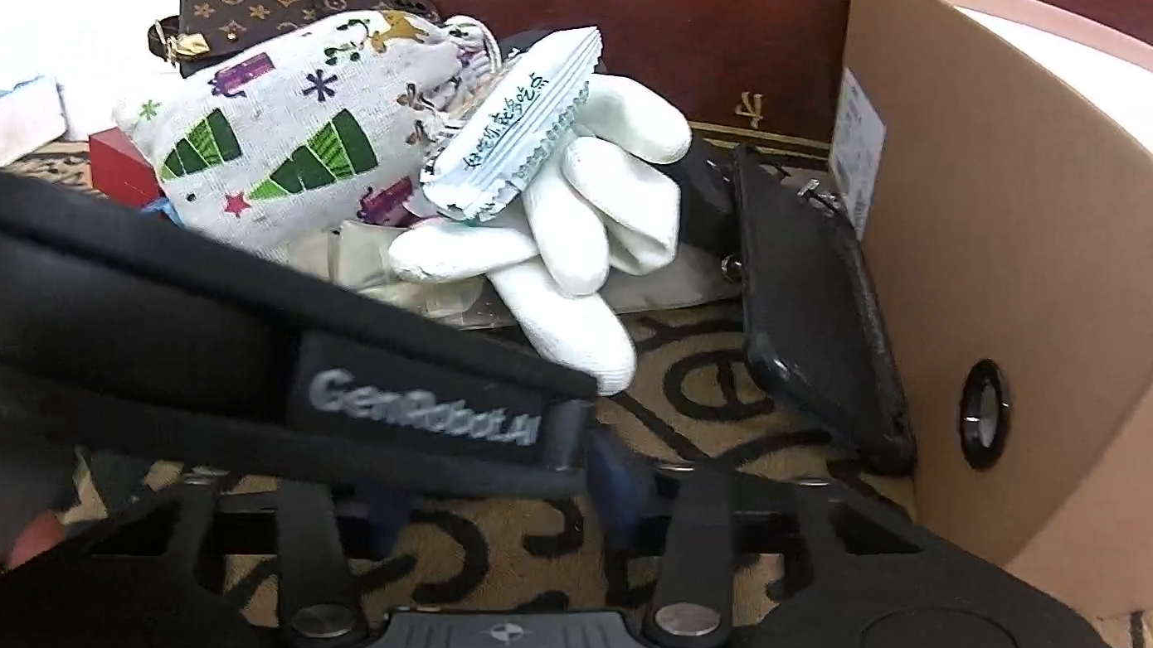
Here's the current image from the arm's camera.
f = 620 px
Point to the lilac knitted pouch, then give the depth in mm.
I can't tell, because I don't see any lilac knitted pouch.
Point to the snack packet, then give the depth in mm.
(514, 128), 160 mm
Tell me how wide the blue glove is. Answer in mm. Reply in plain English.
I don't see a blue glove.
